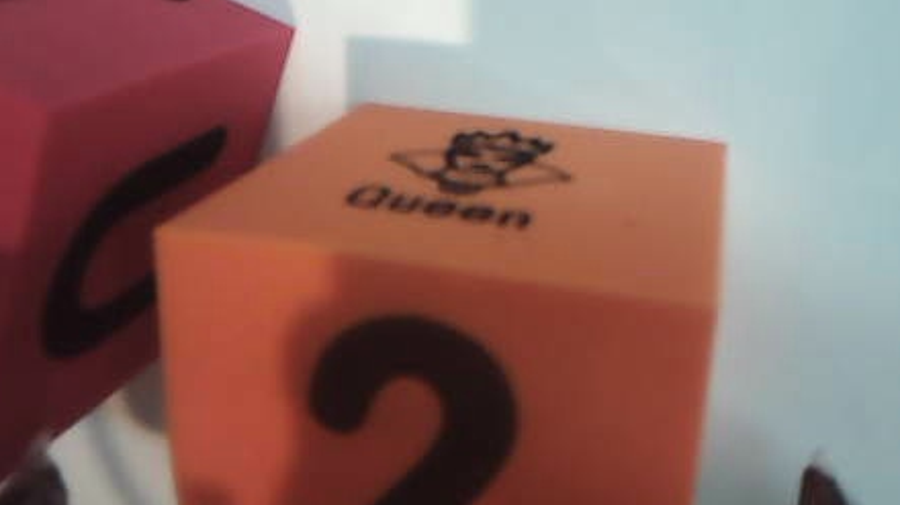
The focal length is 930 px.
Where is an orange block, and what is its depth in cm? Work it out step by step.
Pixel: (438, 322)
Endpoints: (166, 362), (708, 362)
Size in pixels = 708 − 166 = 542 px
Actual size ≈ 5.2 cm
Depth = focal length × actual size / size in pixels = 930 × 5.2 / 542 = 8.9 cm
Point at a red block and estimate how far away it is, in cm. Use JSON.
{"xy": [58, 93], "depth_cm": 9.2}
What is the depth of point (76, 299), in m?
0.107
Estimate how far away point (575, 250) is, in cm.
8.8
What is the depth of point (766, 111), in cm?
12.4
